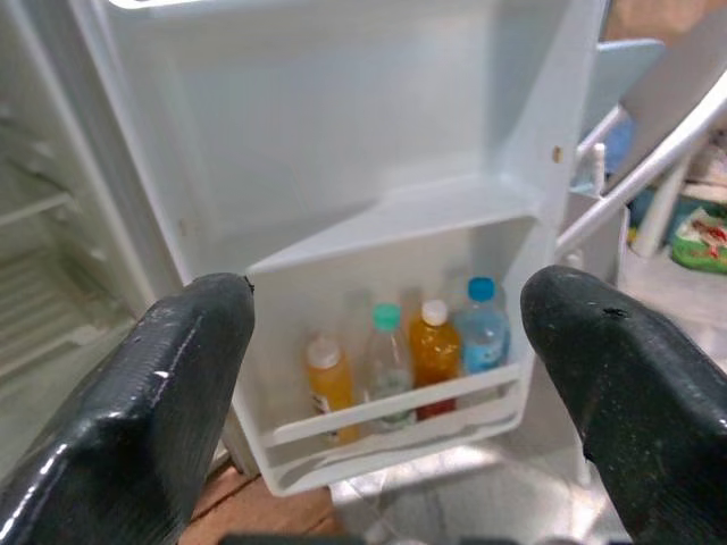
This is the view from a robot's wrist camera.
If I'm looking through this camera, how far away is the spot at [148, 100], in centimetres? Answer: 32.8 centimetres
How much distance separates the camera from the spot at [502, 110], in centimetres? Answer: 45.5 centimetres
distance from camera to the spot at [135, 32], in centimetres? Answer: 30.2 centimetres
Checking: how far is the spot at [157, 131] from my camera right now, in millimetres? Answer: 341 millimetres
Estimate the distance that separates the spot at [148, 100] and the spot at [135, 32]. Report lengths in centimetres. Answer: 4.4 centimetres
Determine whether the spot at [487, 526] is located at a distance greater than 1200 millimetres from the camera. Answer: No
